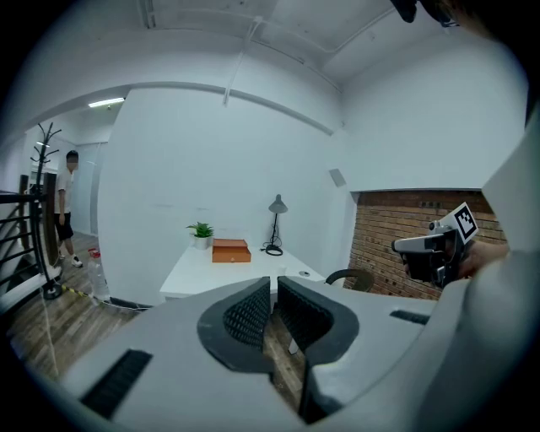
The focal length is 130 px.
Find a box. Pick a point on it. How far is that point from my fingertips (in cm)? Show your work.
Where the fingertips would meet: pixel (279, 273), depth: about 11.0 cm
Box: pixel (234, 248), depth: about 87.2 cm
Forward = object depth - fingertip depth = 87.2 - 11.0 = 76.2 cm
Right of the fingertips: about -26.5 cm
Down from the fingertips: about 18.6 cm
Straight-line distance = sqrt(forward^2 + right^2 + down^2) = sqrt(76.2^2 + (-26.5)^2 + 18.6^2) = 82.8 cm
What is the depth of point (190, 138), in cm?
84.4
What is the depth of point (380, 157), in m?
0.985
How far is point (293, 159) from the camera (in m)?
1.210
